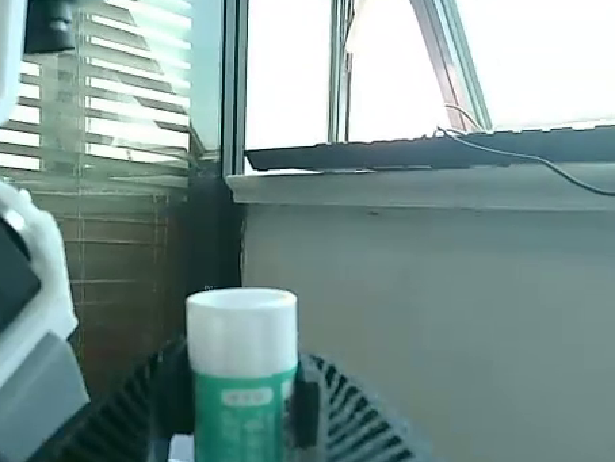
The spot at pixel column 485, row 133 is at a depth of 45.9 centimeters.
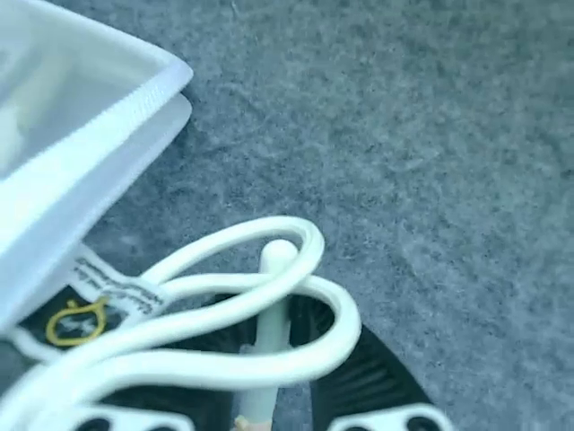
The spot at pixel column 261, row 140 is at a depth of 17.5 centimeters.
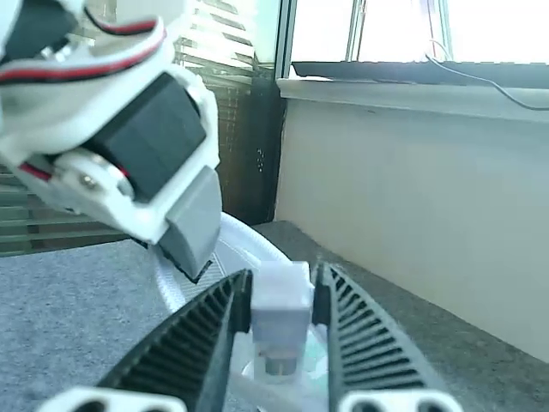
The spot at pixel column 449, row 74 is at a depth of 43.9 centimeters.
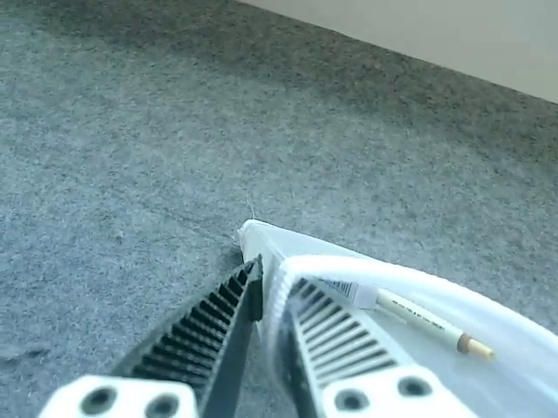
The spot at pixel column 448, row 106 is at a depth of 41.3 centimeters.
